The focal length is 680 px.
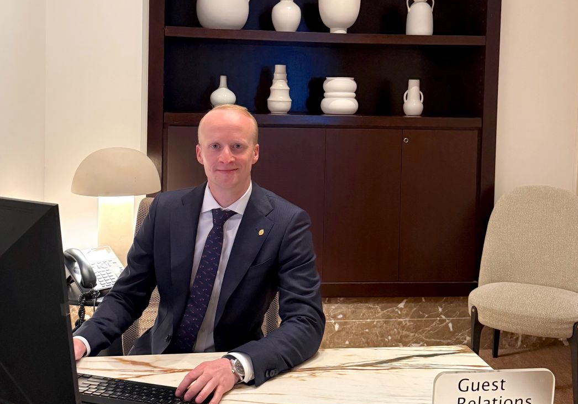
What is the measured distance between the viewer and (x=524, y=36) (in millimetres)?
3884

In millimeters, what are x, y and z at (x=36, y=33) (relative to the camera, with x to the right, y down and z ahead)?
(-1217, -813, 3249)

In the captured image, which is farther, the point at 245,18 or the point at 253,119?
the point at 245,18

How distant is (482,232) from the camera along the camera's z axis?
12.7 ft

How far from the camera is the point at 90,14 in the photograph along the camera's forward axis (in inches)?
134

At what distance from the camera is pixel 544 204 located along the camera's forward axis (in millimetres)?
3576

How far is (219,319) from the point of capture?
190 centimetres

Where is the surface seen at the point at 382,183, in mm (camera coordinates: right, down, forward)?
(517, -100, 3761)

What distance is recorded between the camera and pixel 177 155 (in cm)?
364

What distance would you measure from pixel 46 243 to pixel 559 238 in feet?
10.1

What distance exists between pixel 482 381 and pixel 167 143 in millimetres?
2712

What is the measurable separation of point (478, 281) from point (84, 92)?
7.65ft

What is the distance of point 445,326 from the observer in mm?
3956

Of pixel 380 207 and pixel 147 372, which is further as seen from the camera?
pixel 380 207

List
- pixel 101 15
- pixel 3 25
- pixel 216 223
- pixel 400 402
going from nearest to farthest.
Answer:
1. pixel 400 402
2. pixel 216 223
3. pixel 3 25
4. pixel 101 15

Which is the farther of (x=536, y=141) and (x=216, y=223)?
(x=536, y=141)

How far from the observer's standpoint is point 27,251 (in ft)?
3.25

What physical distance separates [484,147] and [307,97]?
1061 mm

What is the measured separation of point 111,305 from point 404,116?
238 centimetres

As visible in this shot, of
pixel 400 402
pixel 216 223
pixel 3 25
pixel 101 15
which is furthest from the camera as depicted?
pixel 101 15

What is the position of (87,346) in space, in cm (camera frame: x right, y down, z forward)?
(-50, 36, 165)

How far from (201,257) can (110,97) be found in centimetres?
178

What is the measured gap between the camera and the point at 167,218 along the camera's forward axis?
6.54 ft
